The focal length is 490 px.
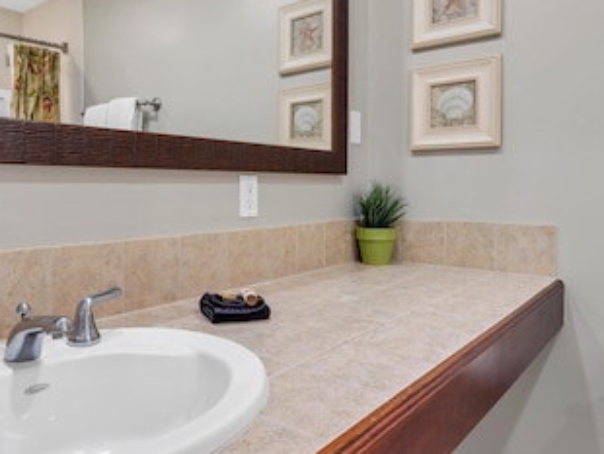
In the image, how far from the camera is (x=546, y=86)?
146 cm

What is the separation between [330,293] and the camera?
1.20 meters

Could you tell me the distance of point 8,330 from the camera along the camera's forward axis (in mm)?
759

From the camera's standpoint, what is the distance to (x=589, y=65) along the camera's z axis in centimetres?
140

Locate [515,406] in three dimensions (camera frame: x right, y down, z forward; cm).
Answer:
(62, 53, 154)

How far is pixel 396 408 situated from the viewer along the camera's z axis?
609 millimetres

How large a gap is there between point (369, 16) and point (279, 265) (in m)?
0.98

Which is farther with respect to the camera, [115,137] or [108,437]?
[115,137]

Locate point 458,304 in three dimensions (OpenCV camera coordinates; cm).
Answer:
(33, 17, 112)

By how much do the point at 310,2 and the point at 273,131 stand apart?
17.6 inches

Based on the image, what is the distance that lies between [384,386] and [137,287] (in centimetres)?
54

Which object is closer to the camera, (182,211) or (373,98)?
(182,211)

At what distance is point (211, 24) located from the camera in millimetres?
1197

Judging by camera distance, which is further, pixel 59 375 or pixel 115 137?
pixel 115 137

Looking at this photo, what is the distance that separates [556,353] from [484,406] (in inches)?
26.9

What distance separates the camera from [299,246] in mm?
1415

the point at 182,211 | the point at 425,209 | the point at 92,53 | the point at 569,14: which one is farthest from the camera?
the point at 425,209

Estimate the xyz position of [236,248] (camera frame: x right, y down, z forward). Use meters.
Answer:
(-0.17, 0.05, 1.20)

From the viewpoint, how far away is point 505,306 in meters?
1.11

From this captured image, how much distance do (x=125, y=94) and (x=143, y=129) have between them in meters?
0.08

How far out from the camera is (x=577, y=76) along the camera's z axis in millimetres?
1421

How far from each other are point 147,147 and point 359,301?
1.88 feet

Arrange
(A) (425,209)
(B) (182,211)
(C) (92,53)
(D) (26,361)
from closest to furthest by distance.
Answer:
(D) (26,361) < (C) (92,53) < (B) (182,211) < (A) (425,209)
